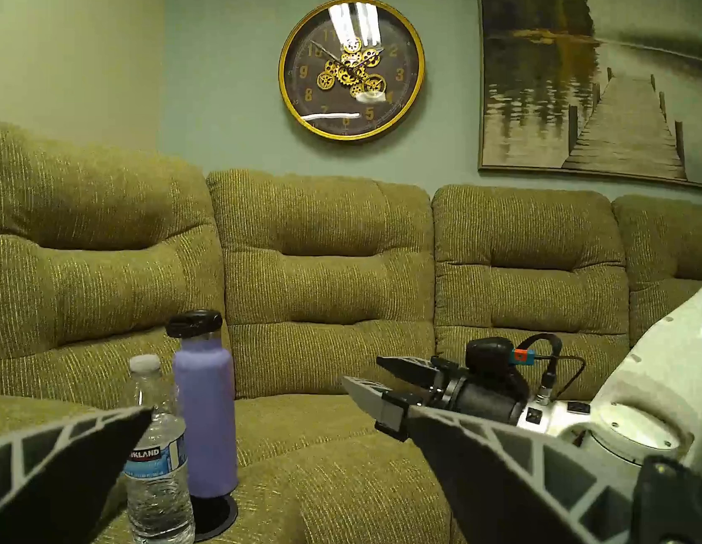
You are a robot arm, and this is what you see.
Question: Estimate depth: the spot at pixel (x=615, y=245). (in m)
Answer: 1.308

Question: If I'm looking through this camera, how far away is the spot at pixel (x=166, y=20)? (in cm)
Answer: 183.3

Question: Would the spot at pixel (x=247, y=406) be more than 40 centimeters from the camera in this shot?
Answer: yep

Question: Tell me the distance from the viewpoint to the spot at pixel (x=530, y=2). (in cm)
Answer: 163.4

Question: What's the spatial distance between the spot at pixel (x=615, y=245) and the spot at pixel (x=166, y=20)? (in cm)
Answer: 214.5

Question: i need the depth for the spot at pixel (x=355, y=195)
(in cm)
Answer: 131.7

